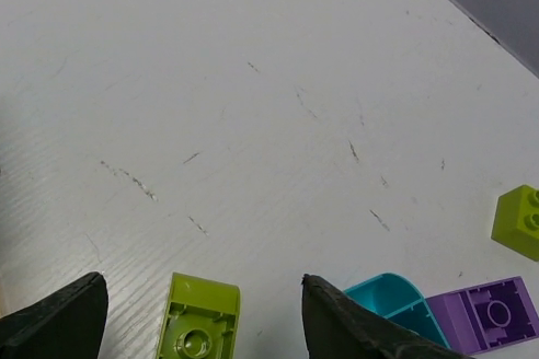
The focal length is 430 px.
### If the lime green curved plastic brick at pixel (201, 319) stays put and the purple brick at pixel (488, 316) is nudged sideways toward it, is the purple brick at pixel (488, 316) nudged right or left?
left

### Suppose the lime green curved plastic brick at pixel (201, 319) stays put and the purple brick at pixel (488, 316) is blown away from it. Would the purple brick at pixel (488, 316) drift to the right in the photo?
yes

